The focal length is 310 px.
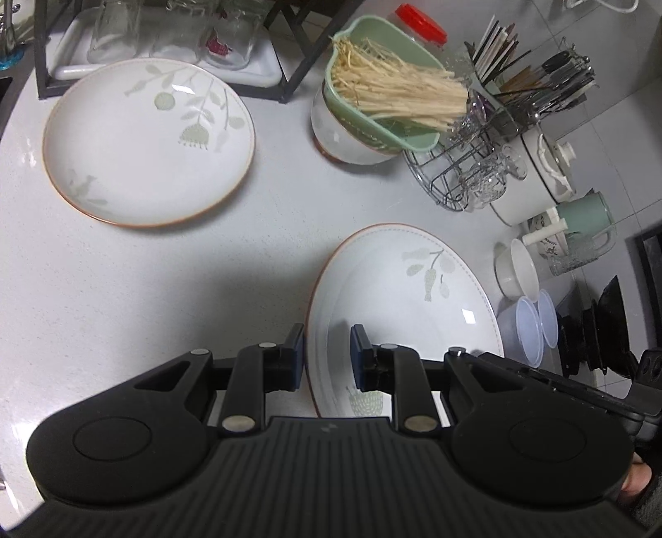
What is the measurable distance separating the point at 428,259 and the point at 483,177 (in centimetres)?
27.8

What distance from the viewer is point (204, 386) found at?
8.1cm

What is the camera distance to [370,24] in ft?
0.830

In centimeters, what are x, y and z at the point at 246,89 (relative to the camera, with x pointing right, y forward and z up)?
(-9.3, 29.7, 18.9)

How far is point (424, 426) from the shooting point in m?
0.059

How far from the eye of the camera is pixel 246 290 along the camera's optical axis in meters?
0.232

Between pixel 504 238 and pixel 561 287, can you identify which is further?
pixel 561 287

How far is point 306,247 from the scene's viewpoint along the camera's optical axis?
0.278 metres

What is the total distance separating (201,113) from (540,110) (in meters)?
0.702

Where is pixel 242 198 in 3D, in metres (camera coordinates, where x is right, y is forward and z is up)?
(-0.076, 0.258, 0.054)

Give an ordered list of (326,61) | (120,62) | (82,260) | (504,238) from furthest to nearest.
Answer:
(504,238), (326,61), (120,62), (82,260)

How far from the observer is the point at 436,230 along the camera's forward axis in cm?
41.4

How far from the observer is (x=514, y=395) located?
6.3cm

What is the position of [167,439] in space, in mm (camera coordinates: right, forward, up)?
(-34, 49, -37)

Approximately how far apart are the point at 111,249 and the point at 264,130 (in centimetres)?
19.7

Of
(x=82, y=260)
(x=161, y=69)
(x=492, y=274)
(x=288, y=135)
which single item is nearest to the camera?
(x=82, y=260)

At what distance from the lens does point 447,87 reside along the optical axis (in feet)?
0.848

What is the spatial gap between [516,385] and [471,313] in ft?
0.529

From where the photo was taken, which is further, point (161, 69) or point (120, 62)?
point (161, 69)

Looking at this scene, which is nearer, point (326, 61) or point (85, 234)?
point (85, 234)

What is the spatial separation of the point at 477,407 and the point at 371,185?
0.327 metres

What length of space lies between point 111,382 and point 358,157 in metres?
0.295

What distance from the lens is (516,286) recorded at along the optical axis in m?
0.433
